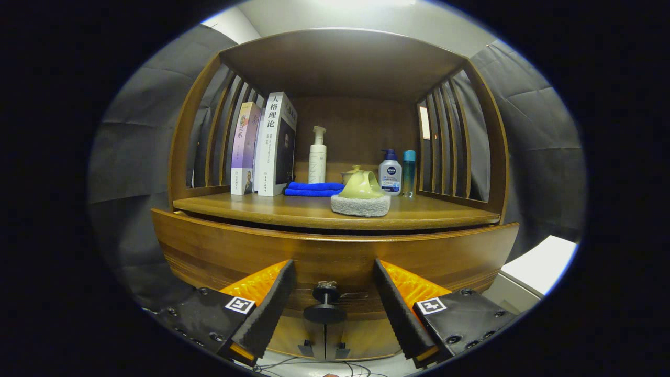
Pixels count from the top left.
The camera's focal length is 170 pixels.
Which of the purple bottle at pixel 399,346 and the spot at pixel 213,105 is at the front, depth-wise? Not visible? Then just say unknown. unknown
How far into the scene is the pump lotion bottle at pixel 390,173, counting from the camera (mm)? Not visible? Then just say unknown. 426 mm
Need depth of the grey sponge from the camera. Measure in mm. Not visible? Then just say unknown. 202 mm
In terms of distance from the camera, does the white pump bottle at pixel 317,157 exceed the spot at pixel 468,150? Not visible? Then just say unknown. yes
